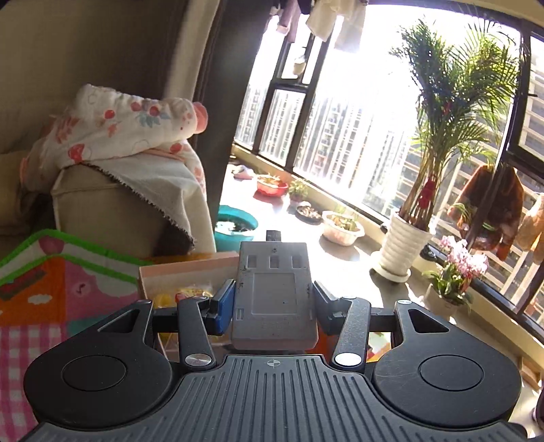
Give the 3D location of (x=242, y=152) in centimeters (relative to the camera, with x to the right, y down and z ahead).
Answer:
(-41.0, -97.1, 330.1)

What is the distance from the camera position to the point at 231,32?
700mm

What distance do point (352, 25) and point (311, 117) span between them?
1.179 m

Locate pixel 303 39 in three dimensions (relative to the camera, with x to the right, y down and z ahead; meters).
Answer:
(0.337, -2.040, 2.257)

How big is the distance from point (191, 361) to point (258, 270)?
8.7cm

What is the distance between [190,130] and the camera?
0.437 metres

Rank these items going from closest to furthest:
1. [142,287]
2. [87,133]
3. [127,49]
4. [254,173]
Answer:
[142,287] → [87,133] → [127,49] → [254,173]

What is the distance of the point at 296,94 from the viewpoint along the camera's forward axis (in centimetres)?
266.8

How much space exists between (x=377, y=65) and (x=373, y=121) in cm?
56.1

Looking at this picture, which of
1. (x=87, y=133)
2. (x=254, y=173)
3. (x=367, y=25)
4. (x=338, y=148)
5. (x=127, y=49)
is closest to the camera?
(x=87, y=133)

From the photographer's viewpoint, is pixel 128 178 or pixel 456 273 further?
pixel 456 273

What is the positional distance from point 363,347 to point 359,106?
2.549 meters

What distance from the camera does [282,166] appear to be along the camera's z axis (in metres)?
2.924

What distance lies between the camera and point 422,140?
145.9 cm

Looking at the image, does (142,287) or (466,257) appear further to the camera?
(466,257)

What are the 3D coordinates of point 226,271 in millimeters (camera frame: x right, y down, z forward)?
(-61, 62, 331)

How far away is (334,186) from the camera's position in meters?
2.522

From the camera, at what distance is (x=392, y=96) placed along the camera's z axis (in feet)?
6.235

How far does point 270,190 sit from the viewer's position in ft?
8.039

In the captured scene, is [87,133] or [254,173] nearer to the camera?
[87,133]

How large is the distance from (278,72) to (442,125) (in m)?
2.223

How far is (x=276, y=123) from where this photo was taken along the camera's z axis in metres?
3.007

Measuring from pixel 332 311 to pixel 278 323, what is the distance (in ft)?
0.105
